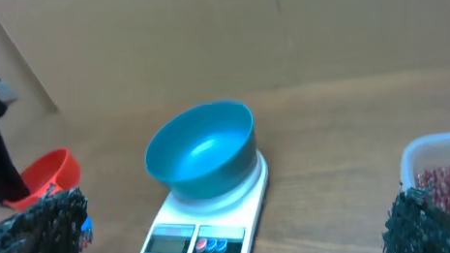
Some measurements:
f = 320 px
Q: How far sideways must you move the gripper to be aligned with the white scale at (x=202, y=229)?
A: Left 5.1 cm.
Q: How far sideways must you move the gripper to be aligned with the blue bowl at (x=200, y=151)?
A: Left 6.8 cm.
Q: The white scale - up or down from the gripper's centerline in the wrist image?
A: Down.
Q: The blue bowl: how far in front of the fingers, along the direction the hand points?
A: 35.9 cm.
Q: Robot self-check: advance 10 cm in gripper direction; still short of the white scale? Return a boolean.
A: True
